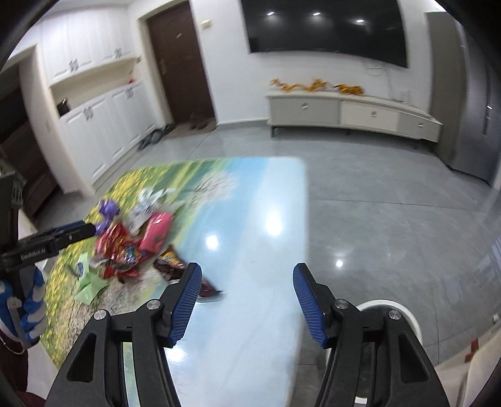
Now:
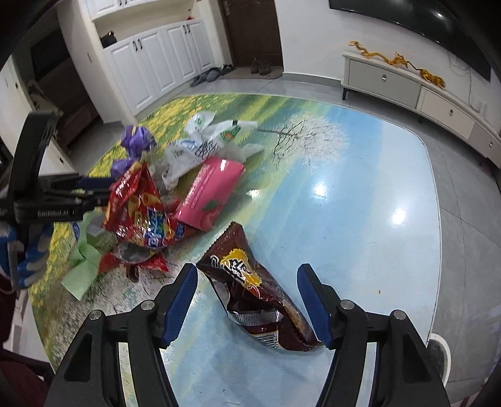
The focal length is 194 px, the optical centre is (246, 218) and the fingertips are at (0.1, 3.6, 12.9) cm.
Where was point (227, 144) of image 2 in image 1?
[162, 204]
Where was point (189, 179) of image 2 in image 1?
[144, 227]
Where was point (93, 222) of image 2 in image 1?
[92, 260]
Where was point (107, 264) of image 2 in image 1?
[108, 274]
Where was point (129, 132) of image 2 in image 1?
[103, 204]
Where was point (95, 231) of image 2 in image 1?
[95, 264]
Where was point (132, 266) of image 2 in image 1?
[120, 275]
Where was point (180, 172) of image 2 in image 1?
[139, 224]
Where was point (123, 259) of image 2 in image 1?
[116, 269]
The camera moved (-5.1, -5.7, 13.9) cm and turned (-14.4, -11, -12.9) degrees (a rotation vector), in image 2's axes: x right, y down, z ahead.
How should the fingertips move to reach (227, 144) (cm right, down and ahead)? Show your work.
Same point in image 1: (162, 204)
Lens distortion: too large to triangulate
Depth: about 19.1 cm
Right of the camera: about -2.1 cm
Down from the camera: about -7.7 cm
Offset = (right, down, depth) - fingertips = (-2.1, -7.7, 19.1) - (0.1, 3.6, 12.9) = (-2.2, -11.3, 6.2) cm
Between the fingers? no
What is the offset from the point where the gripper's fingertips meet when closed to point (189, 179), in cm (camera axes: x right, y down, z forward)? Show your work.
Same point in image 1: (144, 227)
Lens distortion: noticeable, but triangulation still works here
Without the rotation = (144, 227) rotated by (14.4, 11, 12.9) degrees = (191, 161)
Parallax in y = 161 - 179 = -18 px
Pixels from centre = 161 - 218 = -57 px
Depth = (focal length * move down - pixels from centre * move ahead) / parallax = (194 * (-5.7) - (-57) * 13.9) / (-18) = (-1105.8 - (-792.3)) / (-18) = -313.5 / (-18) = 17.4 cm
Right of the camera: about -5.4 cm
Down from the camera: about -3.6 cm
Offset = (right, down, depth) - fingertips = (-5.4, -3.6, 17.4) - (0.1, 3.6, 12.9) = (-5.5, -7.2, 4.5) cm
Between the fingers? no
